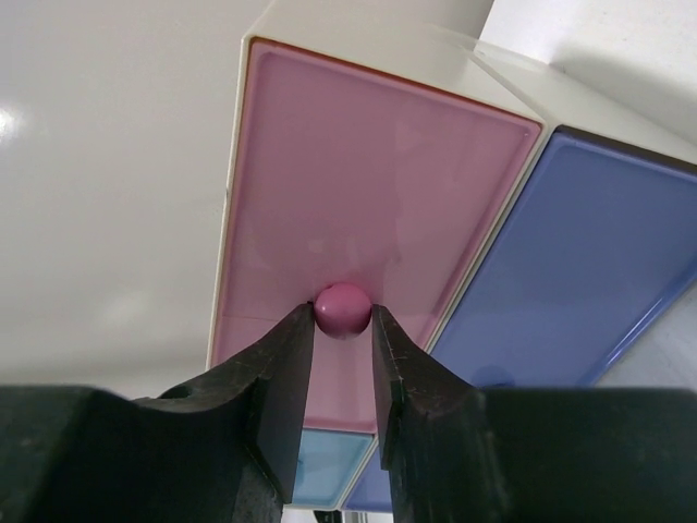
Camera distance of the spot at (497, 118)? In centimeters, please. The camera is 11.0 centimeters from the spot at (497, 118).
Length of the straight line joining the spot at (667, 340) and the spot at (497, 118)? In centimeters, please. Straight line: 11.1 centimeters.
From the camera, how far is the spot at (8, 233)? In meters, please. Looks like 0.524 meters.
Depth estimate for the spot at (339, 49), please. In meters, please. Somewhere near 0.109 meters.
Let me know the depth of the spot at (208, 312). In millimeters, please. Estimated at 613 millimeters.
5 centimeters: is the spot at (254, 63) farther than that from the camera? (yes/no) Yes.
